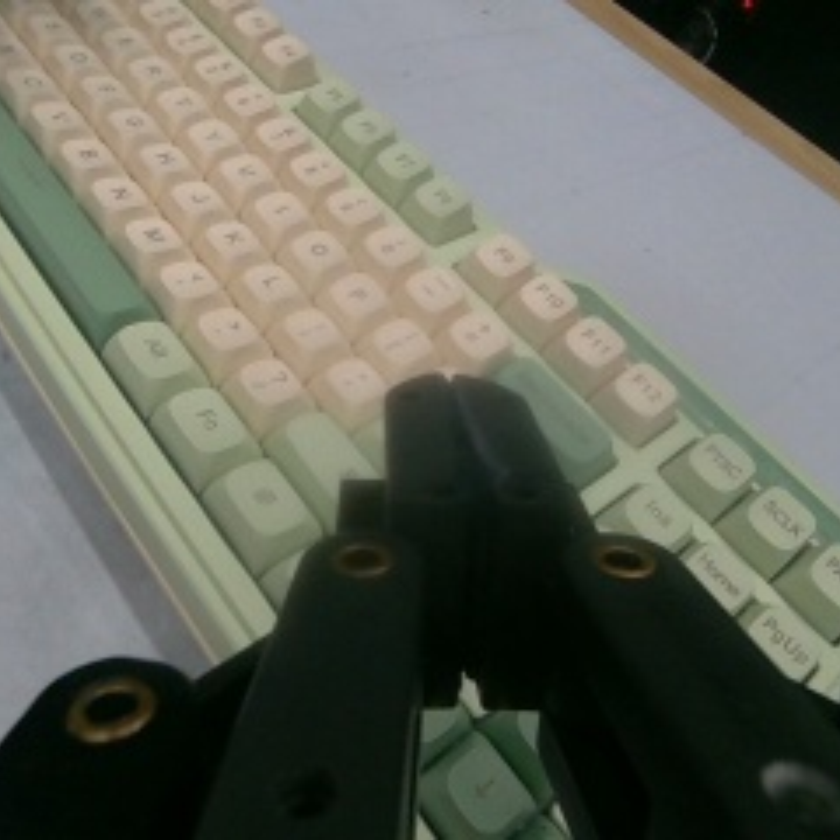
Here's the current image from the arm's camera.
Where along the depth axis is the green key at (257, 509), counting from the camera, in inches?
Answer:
roughly 6 inches
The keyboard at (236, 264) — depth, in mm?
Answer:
roughly 205 millimetres
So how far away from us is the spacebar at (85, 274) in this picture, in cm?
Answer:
roughly 19 centimetres
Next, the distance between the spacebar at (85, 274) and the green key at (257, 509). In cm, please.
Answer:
roughly 8 centimetres
